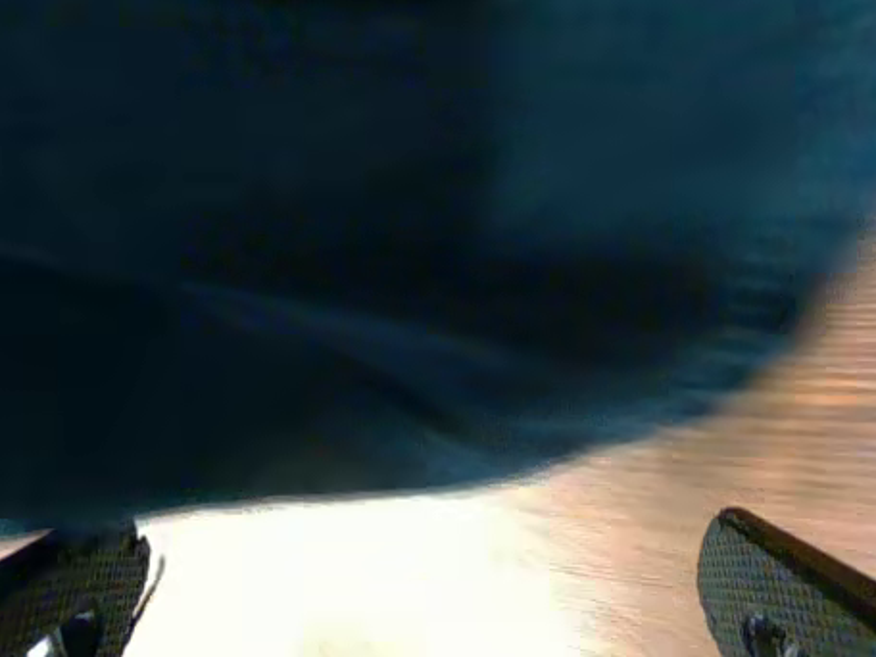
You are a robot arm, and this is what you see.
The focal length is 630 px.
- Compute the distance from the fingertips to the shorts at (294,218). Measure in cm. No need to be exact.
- 6 centimetres.
